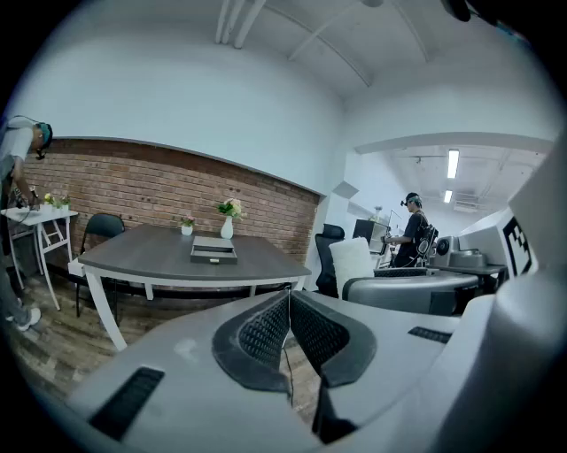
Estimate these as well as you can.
The camera's distance to the spot at x=221, y=119 comes out to 893 millimetres.
Between the spot at x=182, y=261 and the spot at x=384, y=221, the distance is 3594 millimetres.
Depth-wise, of the spot at x=335, y=170 and the spot at x=182, y=261, the nearer is the spot at x=182, y=261.
From where the picture was taken, the spot at x=384, y=221 is about 2751 millimetres away.
